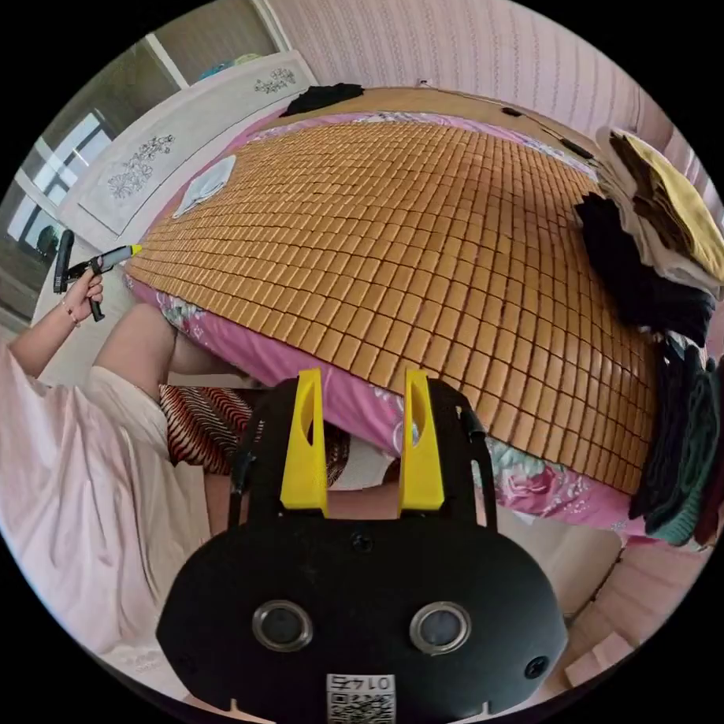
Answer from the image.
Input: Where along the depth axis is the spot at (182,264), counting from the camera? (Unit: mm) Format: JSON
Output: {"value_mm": 343}
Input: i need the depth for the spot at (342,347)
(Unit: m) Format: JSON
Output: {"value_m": 0.224}
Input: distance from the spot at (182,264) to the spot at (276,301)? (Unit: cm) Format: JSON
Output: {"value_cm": 30.8}
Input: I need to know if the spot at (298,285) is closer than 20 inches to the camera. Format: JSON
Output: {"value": true}
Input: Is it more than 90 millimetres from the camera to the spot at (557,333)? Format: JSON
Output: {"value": true}
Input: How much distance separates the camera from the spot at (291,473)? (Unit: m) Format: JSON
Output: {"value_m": 0.064}
